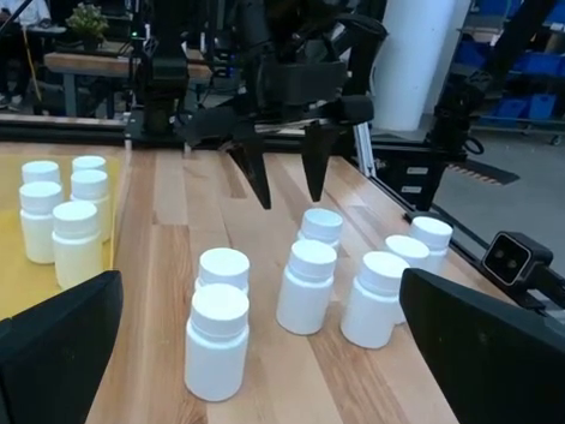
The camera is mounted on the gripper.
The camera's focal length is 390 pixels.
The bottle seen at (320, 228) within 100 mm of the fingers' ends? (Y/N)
N

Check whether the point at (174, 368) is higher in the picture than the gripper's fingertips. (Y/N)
N

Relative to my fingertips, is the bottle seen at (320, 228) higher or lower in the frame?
higher

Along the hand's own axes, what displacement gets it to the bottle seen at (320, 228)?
right 70 mm / down 71 mm / forward 229 mm

